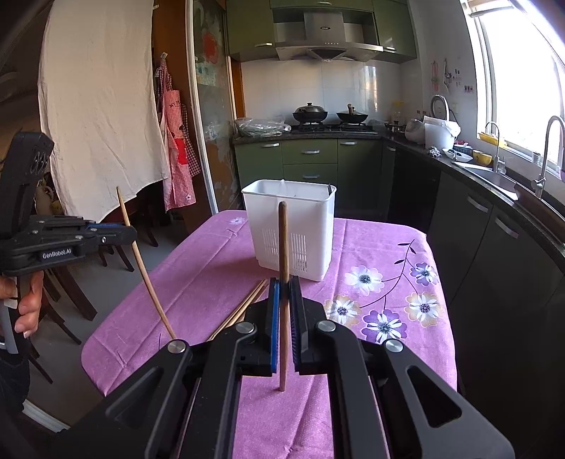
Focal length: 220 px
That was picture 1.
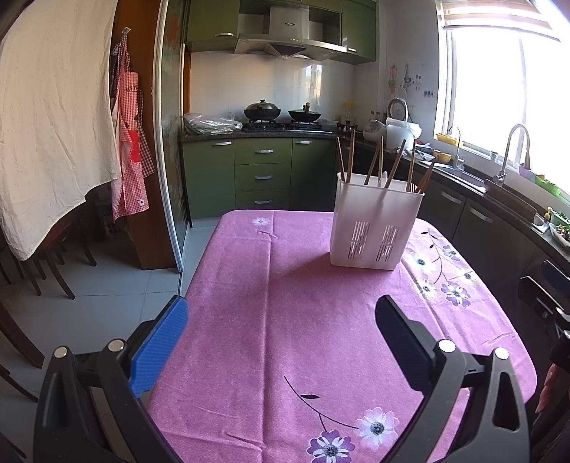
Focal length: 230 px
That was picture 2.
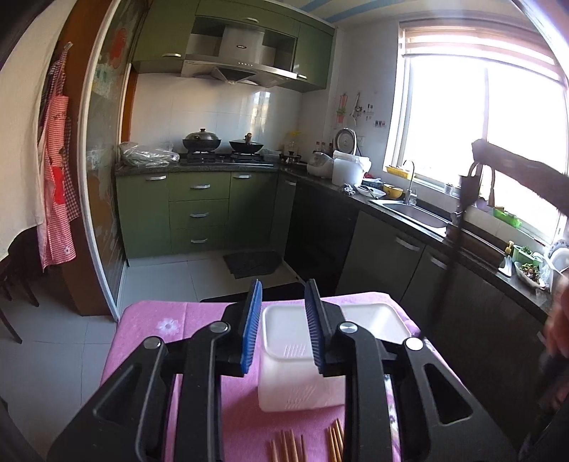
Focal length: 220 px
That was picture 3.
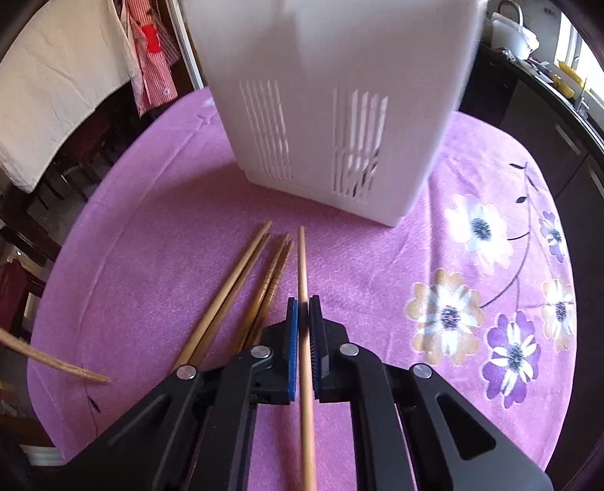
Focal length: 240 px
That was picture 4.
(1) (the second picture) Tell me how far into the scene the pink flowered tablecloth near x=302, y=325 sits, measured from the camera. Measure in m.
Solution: 0.293 m.
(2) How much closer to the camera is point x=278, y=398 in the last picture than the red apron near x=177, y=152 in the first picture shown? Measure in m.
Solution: 1.092 m.
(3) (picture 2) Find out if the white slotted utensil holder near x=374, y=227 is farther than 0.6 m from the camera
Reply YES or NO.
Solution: NO.
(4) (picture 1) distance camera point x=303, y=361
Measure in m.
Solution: 0.068 m.
